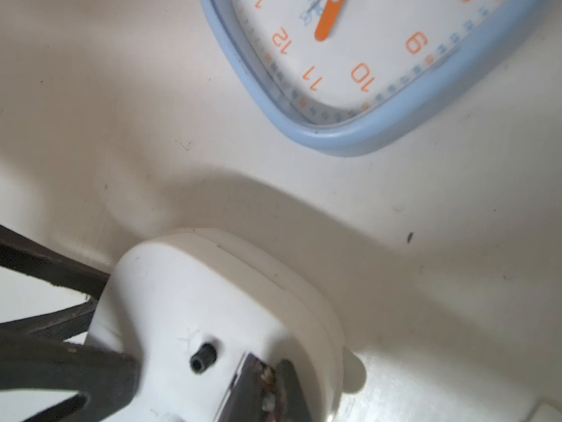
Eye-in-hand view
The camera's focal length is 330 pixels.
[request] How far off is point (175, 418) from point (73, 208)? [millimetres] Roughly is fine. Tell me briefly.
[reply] The 3D distance between point (73, 208) and point (175, 418) comes to 111 mm.
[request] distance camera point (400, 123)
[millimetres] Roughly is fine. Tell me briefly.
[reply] Point (400, 123) sits 89 mm from the camera.
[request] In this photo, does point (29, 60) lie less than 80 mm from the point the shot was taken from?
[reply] No
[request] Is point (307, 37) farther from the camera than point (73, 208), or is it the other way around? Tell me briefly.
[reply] Measured from the camera, the farther of point (307, 37) and point (73, 208) is point (73, 208).
